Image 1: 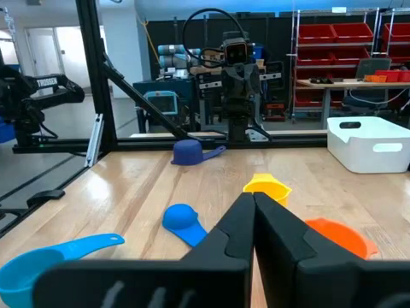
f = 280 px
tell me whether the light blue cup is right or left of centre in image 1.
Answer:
left
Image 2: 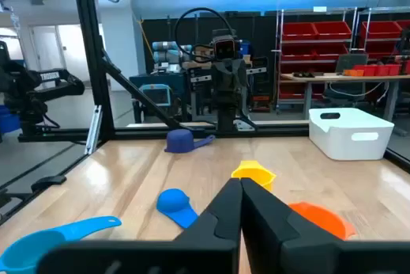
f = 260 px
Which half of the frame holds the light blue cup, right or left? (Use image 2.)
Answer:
left
